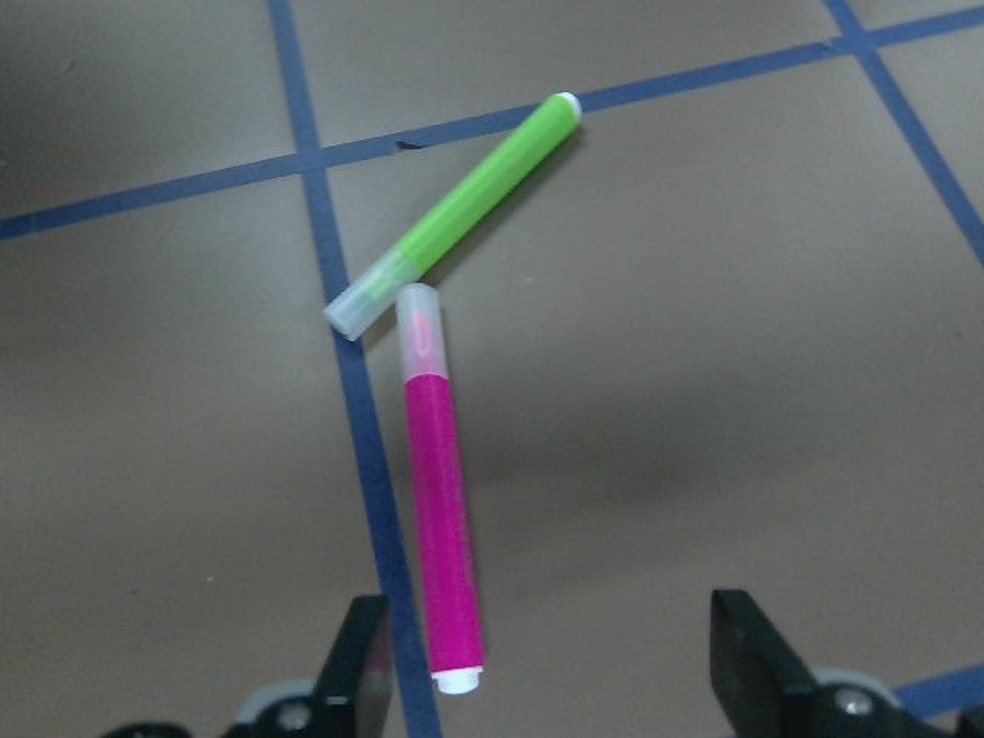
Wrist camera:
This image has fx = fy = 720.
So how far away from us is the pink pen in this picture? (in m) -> 0.211 m
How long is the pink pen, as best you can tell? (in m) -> 0.135 m
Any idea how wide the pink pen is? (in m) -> 0.015 m
